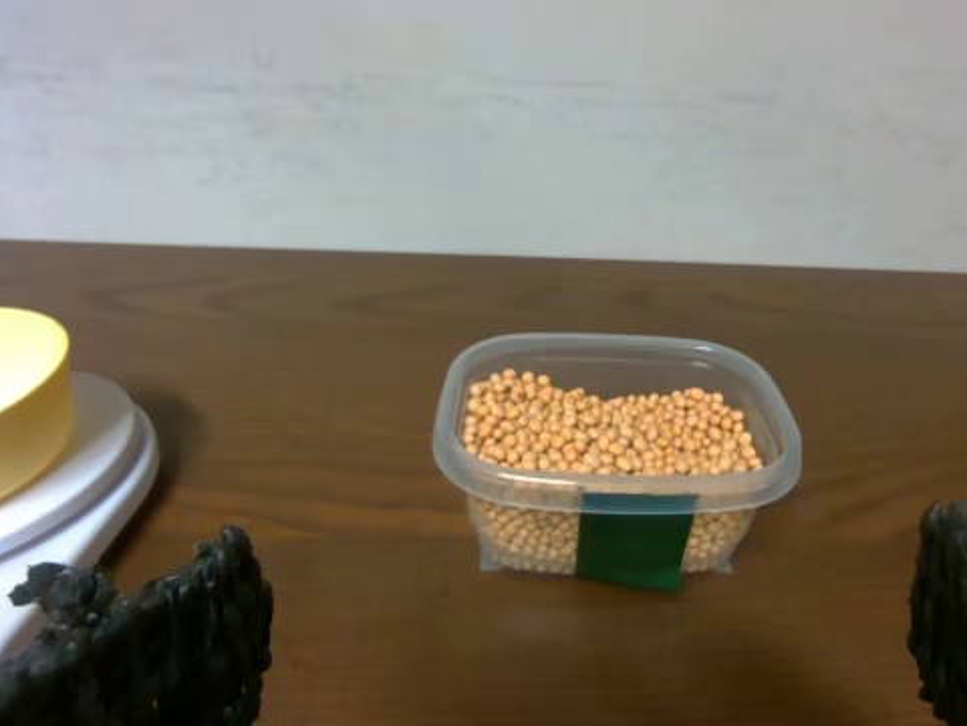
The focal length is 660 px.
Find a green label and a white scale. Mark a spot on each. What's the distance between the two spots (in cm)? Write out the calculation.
Green label: pixel (629, 543), depth ≈ 27.9 cm
White scale: pixel (61, 517), depth ≈ 27.8 cm
Difference across the image ≈ 24.4 cm
Depth difference = 27.9 - 27.8 = 0.1 cm
Distance = √(difference across the image² + depth difference²) = √(24.4² + 0.1²) = 24.4 cm
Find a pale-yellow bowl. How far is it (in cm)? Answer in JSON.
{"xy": [3, 380], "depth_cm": 31.4}
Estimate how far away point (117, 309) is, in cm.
49.8
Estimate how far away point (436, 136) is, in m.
0.558
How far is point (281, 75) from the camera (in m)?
0.526
